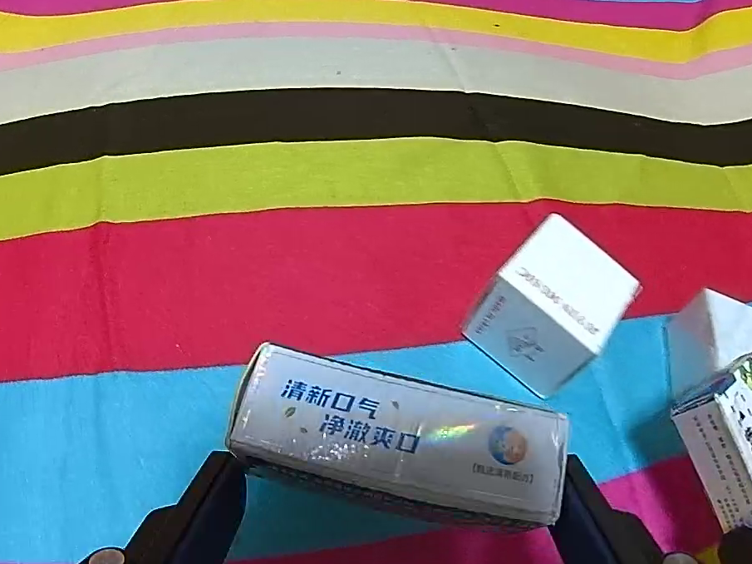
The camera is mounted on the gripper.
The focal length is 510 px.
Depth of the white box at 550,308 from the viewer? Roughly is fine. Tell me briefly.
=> 0.15 m.
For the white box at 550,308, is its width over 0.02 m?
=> Yes.
